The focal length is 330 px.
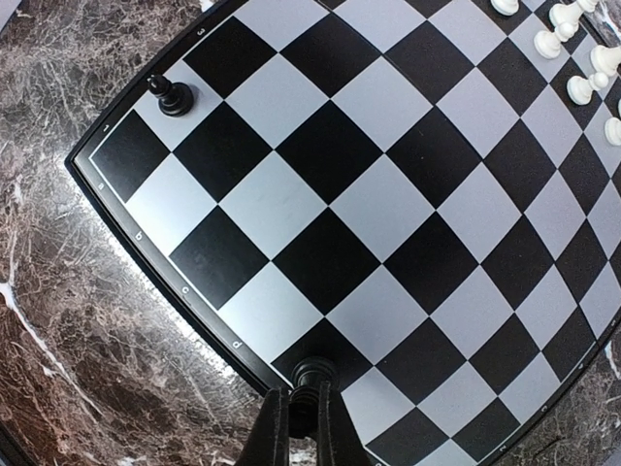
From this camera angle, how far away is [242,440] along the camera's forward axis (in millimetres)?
154

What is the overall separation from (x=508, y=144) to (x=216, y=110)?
0.427ft

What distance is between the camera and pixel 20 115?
0.152 metres

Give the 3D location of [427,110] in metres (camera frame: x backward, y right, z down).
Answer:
(-0.128, 0.053, -0.052)

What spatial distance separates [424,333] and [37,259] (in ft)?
0.698

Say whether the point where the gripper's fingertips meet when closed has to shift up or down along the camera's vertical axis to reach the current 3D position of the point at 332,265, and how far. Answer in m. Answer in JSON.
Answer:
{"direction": "up", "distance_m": 0.039}

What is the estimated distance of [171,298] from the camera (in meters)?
0.136

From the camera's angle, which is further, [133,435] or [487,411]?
[133,435]

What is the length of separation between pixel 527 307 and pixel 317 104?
0.133 meters

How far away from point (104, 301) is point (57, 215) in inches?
2.23

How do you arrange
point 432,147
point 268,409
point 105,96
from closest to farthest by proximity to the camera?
point 268,409
point 432,147
point 105,96

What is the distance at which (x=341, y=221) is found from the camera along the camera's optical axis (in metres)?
0.131

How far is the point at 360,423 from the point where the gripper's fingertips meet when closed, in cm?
6.0

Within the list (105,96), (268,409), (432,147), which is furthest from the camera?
(105,96)

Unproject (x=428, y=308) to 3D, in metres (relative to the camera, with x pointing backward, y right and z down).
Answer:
(-0.131, 0.053, 0.031)

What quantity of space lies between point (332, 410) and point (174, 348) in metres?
0.108

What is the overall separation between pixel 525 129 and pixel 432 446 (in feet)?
0.524

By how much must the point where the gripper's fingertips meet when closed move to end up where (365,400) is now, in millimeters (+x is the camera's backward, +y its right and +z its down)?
(-40, 28, 22)

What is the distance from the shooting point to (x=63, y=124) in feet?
0.495

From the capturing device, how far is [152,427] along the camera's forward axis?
156 mm

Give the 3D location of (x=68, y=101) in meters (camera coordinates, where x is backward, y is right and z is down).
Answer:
(-0.150, -0.135, -0.077)

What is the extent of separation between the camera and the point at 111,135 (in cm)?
13.3

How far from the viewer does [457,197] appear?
0.129 meters

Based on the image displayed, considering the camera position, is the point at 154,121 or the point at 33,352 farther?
the point at 33,352

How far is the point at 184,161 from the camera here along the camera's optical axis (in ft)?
0.434

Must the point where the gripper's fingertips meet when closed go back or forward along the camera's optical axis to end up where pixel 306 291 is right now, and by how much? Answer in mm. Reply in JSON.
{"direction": "forward", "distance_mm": 39}
